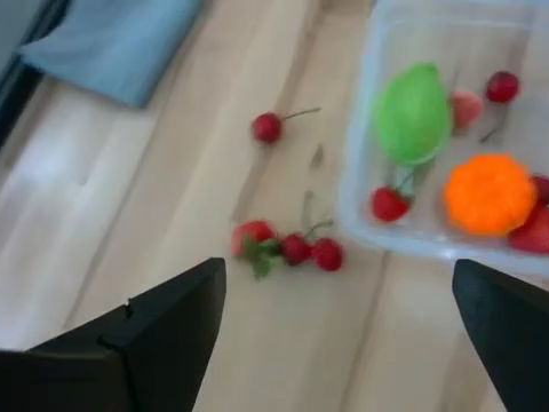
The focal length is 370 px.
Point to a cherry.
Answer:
[268,127]

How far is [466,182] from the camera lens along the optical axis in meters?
0.219

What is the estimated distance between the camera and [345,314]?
9.84 inches

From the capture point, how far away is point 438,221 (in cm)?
25.2

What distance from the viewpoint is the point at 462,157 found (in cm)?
25.9

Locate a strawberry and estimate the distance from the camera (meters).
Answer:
[544,232], 0.207 meters

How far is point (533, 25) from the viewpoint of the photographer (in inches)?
10.91

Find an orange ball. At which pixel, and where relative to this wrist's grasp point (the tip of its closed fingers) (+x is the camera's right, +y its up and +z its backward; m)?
(490,193), offset (0.110, 0.027, -0.104)

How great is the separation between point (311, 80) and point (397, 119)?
0.333ft

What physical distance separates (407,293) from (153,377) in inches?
8.29

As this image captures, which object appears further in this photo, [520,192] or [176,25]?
[176,25]

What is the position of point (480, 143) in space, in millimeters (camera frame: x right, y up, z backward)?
(152, 46, -259)

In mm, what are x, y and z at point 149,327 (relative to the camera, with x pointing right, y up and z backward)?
(-22, -22, -67)

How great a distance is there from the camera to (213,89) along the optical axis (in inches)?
12.75

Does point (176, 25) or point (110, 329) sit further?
point (176, 25)

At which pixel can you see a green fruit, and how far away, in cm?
(413, 110), 22.6 cm

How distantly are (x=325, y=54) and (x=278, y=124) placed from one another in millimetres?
79

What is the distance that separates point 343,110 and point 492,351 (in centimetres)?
23.7

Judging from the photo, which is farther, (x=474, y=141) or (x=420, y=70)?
(x=474, y=141)

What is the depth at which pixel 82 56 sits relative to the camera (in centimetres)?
34.2

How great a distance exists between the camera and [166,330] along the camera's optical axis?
0.238 feet
